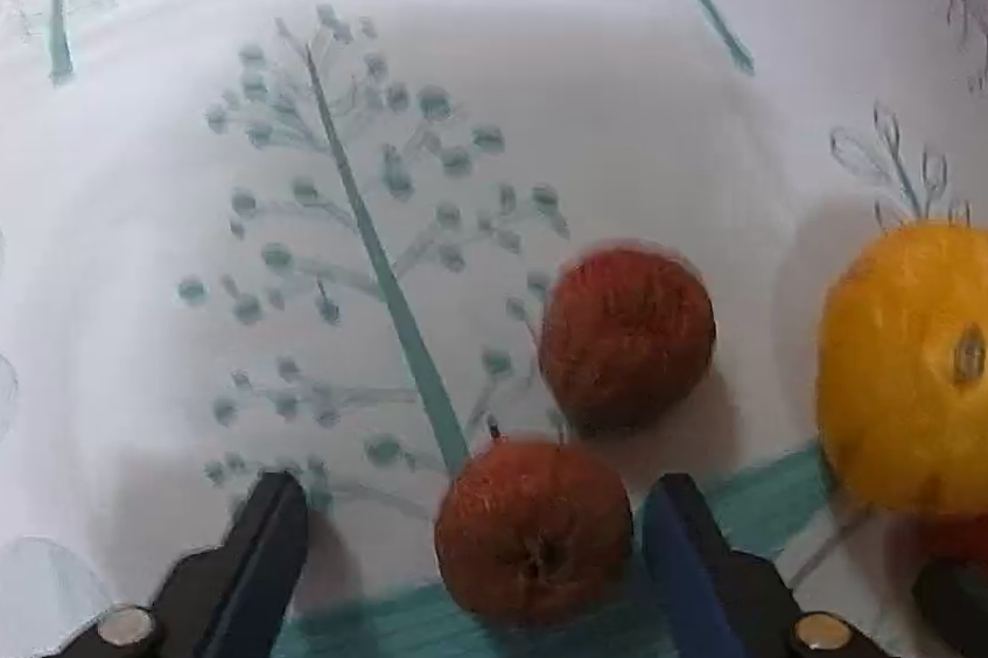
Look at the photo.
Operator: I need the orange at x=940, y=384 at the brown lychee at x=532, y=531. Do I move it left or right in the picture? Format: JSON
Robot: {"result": "left"}
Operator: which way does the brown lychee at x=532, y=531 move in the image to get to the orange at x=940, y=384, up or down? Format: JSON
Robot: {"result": "up"}
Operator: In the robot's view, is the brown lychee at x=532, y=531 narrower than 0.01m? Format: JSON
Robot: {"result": false}
